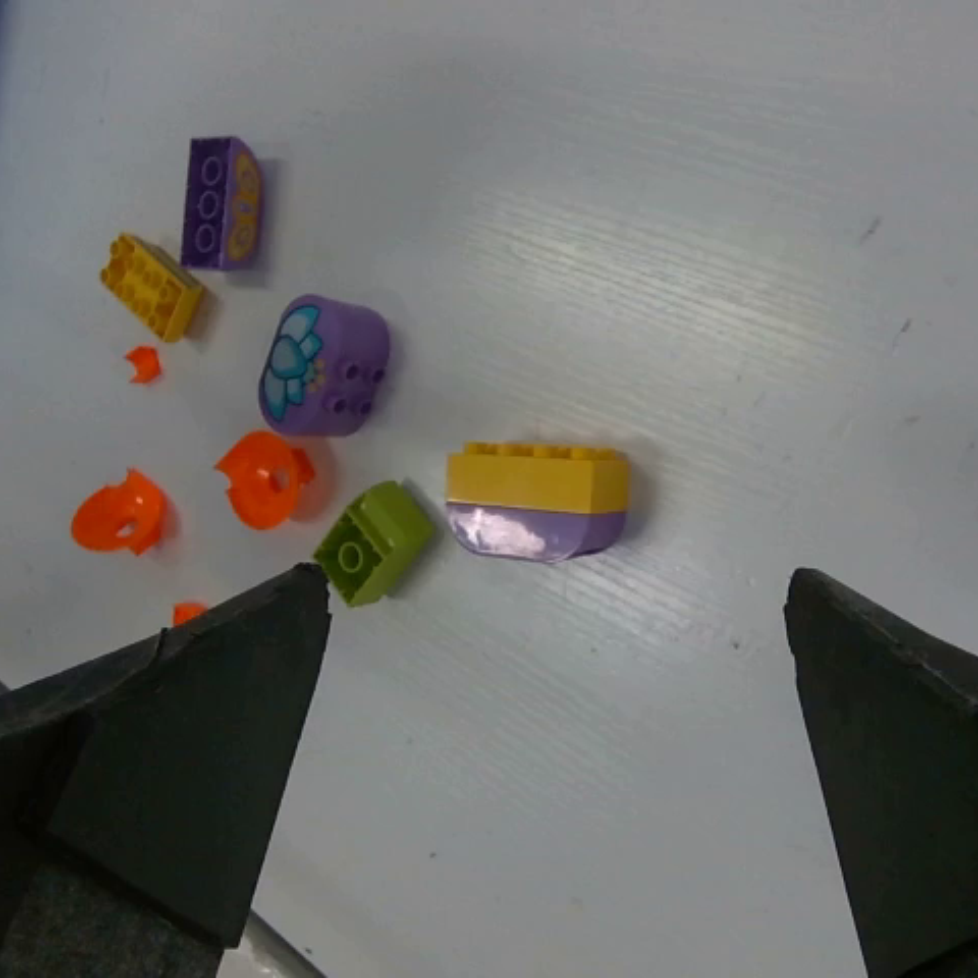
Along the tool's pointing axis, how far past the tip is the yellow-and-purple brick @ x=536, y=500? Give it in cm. about 10.1 centimetres
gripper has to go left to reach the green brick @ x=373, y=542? yes
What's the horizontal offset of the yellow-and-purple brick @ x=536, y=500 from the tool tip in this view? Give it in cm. left 1.2 centimetres
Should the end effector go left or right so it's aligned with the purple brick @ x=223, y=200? left
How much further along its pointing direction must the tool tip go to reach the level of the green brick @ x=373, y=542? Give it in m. about 0.115 metres
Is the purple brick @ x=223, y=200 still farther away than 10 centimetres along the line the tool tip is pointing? yes
